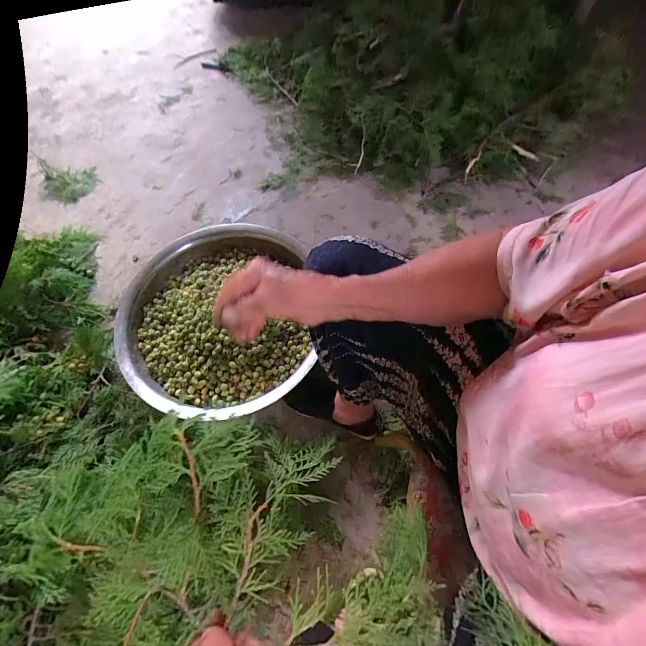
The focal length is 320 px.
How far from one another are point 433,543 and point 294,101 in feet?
4.341

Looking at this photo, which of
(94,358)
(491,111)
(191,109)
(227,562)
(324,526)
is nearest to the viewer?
(227,562)

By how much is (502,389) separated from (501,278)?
10.5 cm

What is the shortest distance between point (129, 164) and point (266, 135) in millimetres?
460

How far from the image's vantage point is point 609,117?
3.335 ft

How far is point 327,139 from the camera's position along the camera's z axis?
1049 mm

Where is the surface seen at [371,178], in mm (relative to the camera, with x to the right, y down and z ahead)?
(154, -455, 1026)

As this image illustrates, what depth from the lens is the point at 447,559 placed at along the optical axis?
0.377 meters

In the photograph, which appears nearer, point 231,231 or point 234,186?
point 231,231

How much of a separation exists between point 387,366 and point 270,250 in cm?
49.5

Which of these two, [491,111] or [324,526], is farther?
[491,111]

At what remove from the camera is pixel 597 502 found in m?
0.207

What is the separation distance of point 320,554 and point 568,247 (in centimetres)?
65.3

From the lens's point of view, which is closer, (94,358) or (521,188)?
(94,358)

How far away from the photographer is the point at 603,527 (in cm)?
20.1

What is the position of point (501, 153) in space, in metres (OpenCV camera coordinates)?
(0.520, -0.495, 0.947)

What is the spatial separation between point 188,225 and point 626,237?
1017mm

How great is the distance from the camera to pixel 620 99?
3.293 ft

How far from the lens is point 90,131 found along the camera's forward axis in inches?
45.74

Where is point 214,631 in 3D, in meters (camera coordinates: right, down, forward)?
(-0.073, 0.208, 0.219)

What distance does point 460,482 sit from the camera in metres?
0.338

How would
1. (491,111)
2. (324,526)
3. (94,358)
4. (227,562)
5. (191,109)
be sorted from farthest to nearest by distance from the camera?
(191,109) → (491,111) → (94,358) → (324,526) → (227,562)

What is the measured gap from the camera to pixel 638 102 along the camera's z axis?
41.29 inches
